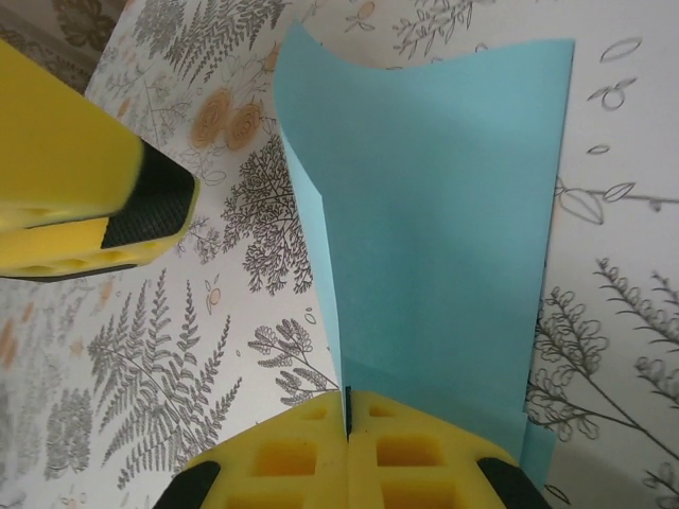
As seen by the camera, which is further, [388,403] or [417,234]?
[417,234]

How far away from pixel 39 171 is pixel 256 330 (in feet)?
0.342

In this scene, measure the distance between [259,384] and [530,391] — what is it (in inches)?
3.71

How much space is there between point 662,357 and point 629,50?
74 millimetres

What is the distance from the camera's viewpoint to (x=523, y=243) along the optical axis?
0.340ft

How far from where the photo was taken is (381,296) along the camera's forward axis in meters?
0.120

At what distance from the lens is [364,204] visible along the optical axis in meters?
0.130

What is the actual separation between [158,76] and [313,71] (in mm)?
225

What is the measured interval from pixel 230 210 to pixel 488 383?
0.470 ft

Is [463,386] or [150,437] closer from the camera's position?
[463,386]

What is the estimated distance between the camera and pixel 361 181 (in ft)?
0.440

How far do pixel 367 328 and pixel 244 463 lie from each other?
2.42 inches

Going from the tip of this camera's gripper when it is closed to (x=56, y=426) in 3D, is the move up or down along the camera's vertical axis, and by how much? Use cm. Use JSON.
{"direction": "down", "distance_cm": 7.2}

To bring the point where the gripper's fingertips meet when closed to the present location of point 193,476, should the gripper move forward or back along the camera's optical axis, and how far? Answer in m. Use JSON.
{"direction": "back", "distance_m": 0.035}

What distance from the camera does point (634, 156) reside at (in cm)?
9.4

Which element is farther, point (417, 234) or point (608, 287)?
point (417, 234)

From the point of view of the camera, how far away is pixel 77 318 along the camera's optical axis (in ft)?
0.944

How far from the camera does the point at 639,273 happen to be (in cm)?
8.7

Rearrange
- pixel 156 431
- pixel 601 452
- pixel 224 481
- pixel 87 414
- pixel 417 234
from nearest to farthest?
1. pixel 224 481
2. pixel 601 452
3. pixel 417 234
4. pixel 156 431
5. pixel 87 414

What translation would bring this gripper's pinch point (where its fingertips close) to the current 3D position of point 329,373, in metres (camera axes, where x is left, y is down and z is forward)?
(0.005, 0.002, 0.038)

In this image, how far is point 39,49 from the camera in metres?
0.498

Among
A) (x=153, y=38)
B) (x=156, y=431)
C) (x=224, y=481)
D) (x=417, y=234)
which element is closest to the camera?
(x=224, y=481)

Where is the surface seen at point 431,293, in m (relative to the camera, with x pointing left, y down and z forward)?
(-0.024, 0.011, 0.113)

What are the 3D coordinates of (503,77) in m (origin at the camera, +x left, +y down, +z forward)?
(-0.047, -0.052, 0.121)

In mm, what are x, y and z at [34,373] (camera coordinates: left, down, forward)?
(236, 91, 313)

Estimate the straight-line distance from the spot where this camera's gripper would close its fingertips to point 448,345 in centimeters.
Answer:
3.2

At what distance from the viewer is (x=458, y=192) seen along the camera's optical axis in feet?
0.384
